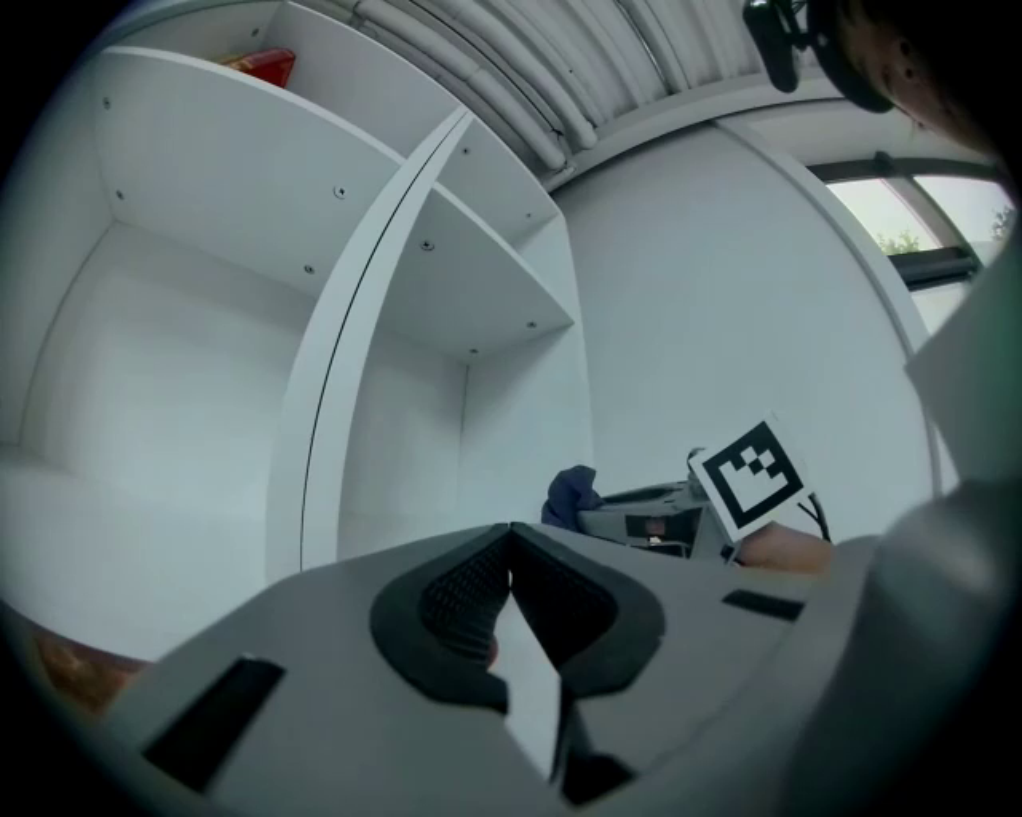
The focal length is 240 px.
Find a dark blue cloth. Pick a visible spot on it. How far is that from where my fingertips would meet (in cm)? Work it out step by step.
Where the fingertips would meet: pixel (528, 517), depth ≈ 11.0 cm
Dark blue cloth: pixel (569, 495), depth ≈ 22.3 cm
Forward = object depth - fingertip depth = 22.3 - 11.0 = 11.3 cm
Right of the fingertips ≈ 4.8 cm
Down from the fingertips ≈ 3.3 cm
Distance = √(forward² + right² + down²) = √(11.3² + 4.8² + 3.3²) = 12.7 cm
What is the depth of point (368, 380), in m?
0.326
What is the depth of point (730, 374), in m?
0.462
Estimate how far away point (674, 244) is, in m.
0.603
